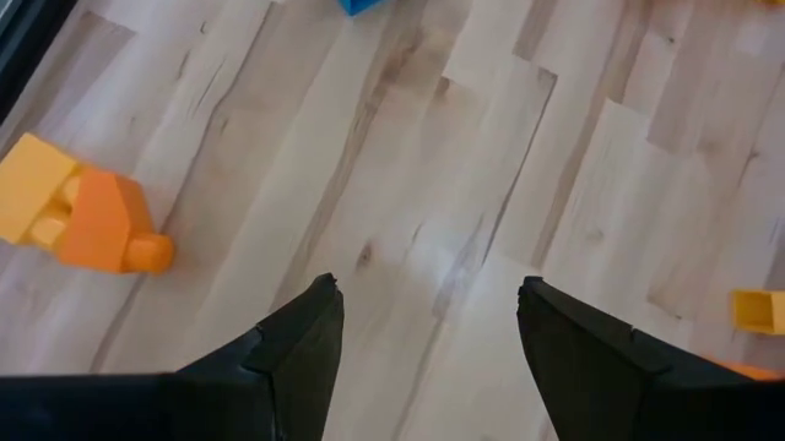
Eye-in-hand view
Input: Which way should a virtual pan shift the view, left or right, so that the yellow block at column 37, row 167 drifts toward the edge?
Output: right
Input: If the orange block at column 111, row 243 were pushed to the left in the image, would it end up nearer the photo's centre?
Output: no
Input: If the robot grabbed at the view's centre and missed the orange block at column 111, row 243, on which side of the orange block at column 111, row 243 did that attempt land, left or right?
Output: right
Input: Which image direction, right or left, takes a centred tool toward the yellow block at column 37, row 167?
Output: left
